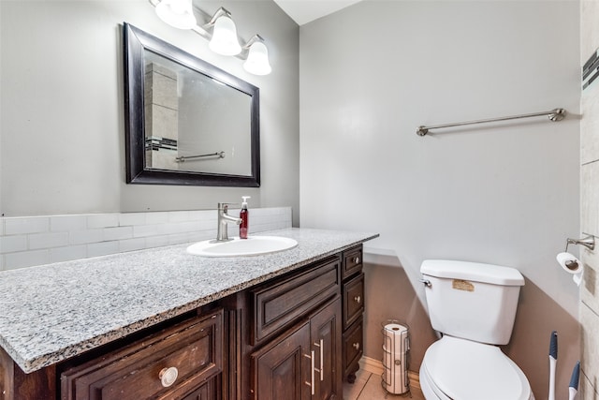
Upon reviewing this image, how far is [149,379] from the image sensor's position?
1.77 ft

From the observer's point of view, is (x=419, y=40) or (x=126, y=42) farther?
(x=419, y=40)

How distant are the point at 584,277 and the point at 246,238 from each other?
1519mm

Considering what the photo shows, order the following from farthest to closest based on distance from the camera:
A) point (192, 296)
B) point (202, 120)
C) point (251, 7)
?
point (251, 7), point (202, 120), point (192, 296)

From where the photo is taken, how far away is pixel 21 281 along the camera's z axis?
28.0 inches

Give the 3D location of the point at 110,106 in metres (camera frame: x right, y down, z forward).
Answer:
(-0.71, -0.35, 1.02)

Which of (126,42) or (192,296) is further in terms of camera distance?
(126,42)

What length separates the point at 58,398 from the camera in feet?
1.43

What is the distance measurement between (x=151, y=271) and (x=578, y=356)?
1.82m

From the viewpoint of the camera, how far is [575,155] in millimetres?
1225

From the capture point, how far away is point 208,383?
2.16 feet

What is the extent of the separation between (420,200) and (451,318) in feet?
2.07

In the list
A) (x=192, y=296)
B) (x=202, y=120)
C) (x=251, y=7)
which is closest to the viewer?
(x=192, y=296)

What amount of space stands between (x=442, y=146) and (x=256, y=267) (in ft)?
4.17

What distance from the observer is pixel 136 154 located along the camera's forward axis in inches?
42.3

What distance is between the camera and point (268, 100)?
1776 millimetres

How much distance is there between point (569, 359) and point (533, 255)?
48cm

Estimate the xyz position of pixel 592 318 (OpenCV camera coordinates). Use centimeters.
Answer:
(119, 48, 109)

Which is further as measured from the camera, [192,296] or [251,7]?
[251,7]

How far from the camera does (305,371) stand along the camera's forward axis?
98 cm

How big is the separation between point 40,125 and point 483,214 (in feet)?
6.26

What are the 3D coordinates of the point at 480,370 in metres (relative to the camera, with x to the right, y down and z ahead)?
(0.72, 0.68, 1.07)

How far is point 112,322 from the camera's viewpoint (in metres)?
0.47
